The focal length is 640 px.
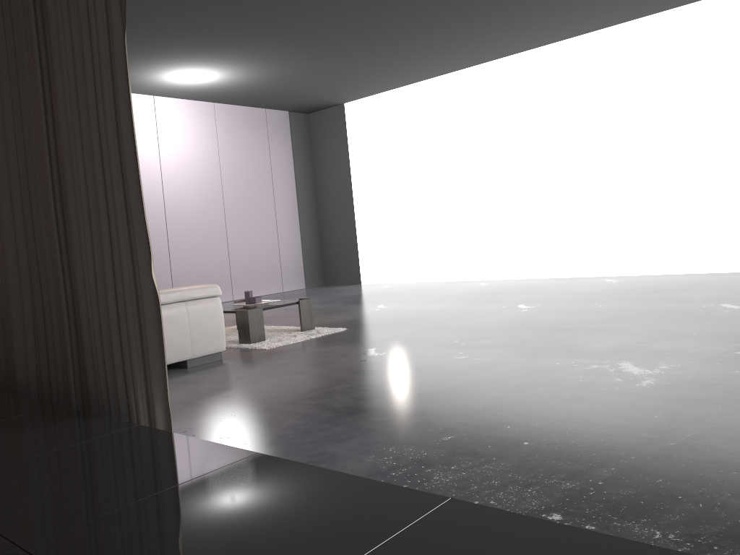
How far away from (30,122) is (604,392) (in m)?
2.57

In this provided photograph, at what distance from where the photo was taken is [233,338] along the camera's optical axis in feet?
17.8

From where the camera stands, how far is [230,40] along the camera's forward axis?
22.5 feet

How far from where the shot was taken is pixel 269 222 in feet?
33.8

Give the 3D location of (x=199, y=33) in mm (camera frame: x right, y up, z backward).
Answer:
(-1749, 2173, -6552)

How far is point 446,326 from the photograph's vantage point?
5.06 meters

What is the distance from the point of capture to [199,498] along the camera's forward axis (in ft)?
3.91

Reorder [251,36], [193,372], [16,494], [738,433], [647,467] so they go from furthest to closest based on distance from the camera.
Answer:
[251,36]
[193,372]
[738,433]
[647,467]
[16,494]

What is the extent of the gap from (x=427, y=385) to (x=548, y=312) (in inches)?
95.9

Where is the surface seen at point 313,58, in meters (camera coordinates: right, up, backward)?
(-0.68, 2.29, -7.81)

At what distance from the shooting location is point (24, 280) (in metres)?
2.62

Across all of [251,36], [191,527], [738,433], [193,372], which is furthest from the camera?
[251,36]

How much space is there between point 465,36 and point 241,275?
4834 mm

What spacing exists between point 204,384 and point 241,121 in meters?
6.97

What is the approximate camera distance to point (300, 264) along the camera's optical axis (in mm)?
10752

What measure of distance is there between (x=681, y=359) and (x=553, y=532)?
2616mm

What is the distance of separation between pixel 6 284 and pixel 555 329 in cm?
332

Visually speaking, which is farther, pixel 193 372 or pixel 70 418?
pixel 193 372

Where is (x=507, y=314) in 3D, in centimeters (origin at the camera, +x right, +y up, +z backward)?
(116, -58, -539)

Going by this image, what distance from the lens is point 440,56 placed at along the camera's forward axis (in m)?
8.29

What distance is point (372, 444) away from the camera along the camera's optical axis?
235cm

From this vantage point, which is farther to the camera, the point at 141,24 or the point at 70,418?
the point at 141,24
